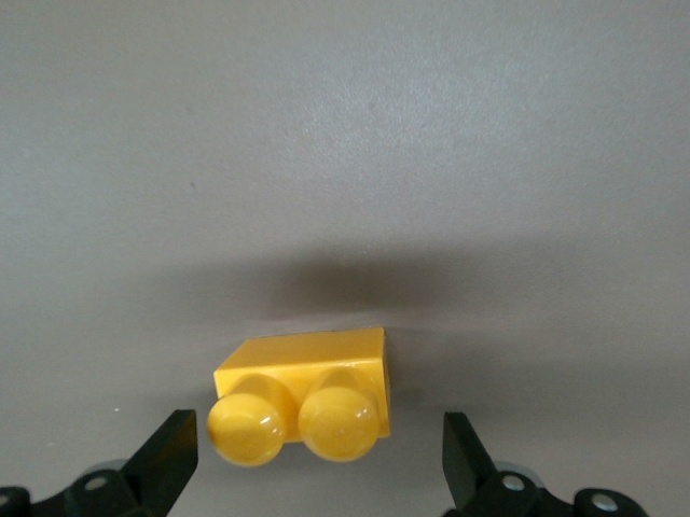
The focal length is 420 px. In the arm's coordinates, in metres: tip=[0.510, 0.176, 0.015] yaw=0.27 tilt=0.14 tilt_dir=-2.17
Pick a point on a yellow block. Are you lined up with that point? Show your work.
Yellow block: at (307, 393)
Going straight down, the gripper lands at: (330, 394)
Gap right in the picture ≈ 0.000 m
Gap up in the picture ≈ 0.024 m
Picture right, in the arm's axes = (cos(yaw), sin(yaw)) = (cos(0.27), sin(0.27)) = (0.964, 0.267)
Picture up, in the arm's axes = (-sin(yaw), cos(yaw)) = (-0.267, 0.964)
Move = gap right * picture right + gap up * picture up = 0.000 * (0.964, 0.267) + 0.024 * (-0.267, 0.964) = (-0.006, 0.023) m
New position = tip + move = (0.510, 0.176) + (-0.006, 0.023) = (0.504, 0.199) m
Distance to move = sqrt((-0.006)^2 + 0.023^2) = 0.024 m
Lined up (within 0.02 m)? 0.024 >= 0.02, so no
